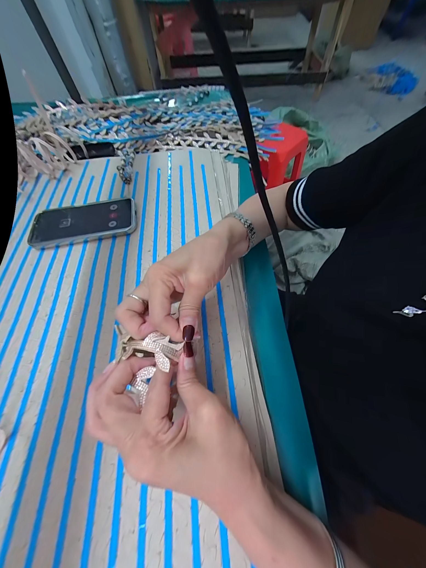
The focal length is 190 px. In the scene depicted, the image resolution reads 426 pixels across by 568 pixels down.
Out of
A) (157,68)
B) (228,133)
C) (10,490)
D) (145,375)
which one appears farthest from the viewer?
(157,68)

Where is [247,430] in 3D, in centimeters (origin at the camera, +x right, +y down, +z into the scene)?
(3.5, 15.1, 19.9)

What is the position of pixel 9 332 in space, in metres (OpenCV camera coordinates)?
(-0.270, 0.064, 0.257)

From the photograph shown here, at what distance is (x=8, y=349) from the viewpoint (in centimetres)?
24.6

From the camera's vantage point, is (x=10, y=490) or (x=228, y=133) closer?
(x=10, y=490)

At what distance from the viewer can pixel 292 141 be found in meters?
0.962

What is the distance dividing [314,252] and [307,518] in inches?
38.78

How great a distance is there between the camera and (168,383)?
0.148m

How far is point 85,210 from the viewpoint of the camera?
1.112 feet

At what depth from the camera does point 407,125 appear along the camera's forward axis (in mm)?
188

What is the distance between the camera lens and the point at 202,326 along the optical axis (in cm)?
24.9

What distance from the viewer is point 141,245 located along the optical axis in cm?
31.3

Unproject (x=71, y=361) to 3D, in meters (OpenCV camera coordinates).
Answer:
(-0.173, 0.094, 0.236)

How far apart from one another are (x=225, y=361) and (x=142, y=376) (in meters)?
0.105

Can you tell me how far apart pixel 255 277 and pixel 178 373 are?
19.6 centimetres

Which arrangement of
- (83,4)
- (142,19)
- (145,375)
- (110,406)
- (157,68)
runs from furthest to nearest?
(157,68)
(142,19)
(83,4)
(145,375)
(110,406)

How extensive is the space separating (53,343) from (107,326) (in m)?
0.068

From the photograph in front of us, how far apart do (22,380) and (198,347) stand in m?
0.209

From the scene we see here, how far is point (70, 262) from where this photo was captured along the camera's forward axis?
0.304 meters

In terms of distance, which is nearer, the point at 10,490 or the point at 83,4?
the point at 10,490

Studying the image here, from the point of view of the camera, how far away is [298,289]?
108.0cm

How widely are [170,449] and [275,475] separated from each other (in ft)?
0.450

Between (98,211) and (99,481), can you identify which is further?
(98,211)
